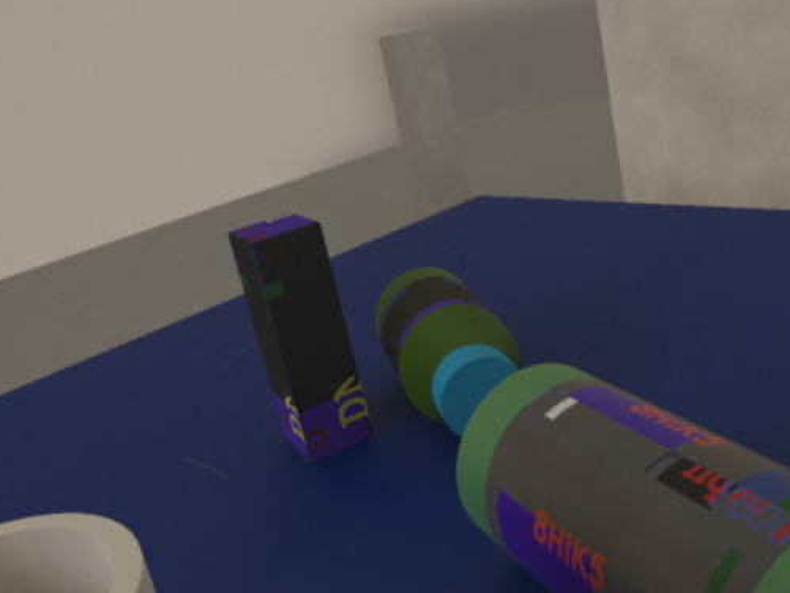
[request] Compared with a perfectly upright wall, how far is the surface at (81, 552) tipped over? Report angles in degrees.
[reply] 0
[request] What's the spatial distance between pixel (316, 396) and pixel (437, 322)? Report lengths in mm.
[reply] 52
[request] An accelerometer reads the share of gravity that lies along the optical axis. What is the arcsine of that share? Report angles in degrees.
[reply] 18
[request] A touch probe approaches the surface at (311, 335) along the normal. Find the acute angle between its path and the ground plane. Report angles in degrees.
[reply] 0
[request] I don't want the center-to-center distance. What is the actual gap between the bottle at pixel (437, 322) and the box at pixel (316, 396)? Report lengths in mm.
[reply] 15
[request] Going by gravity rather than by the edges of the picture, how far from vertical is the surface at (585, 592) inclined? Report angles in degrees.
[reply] 4
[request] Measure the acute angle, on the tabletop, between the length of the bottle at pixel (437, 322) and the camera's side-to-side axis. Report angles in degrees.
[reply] 79
